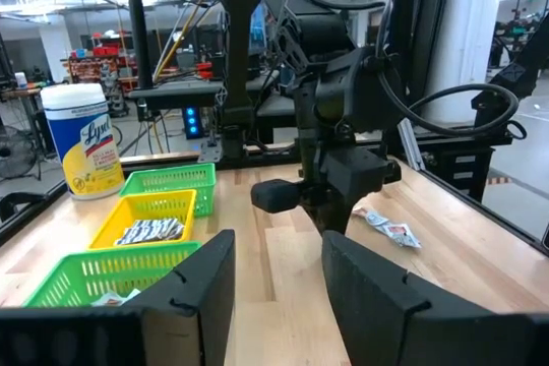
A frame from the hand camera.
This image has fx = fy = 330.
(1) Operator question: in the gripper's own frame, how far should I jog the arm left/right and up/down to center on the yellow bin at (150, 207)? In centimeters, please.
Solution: left 16.8 and down 15.4
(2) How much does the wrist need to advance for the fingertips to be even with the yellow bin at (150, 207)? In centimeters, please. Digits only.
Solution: 38.0
